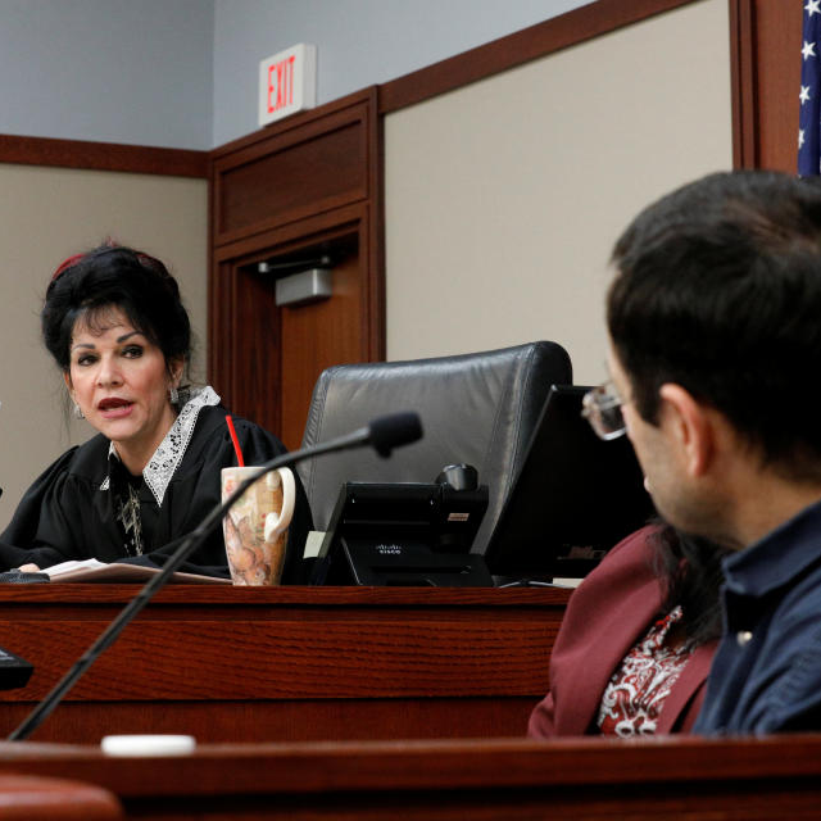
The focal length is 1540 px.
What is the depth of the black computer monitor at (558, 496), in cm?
190.6
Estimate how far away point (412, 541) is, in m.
1.979
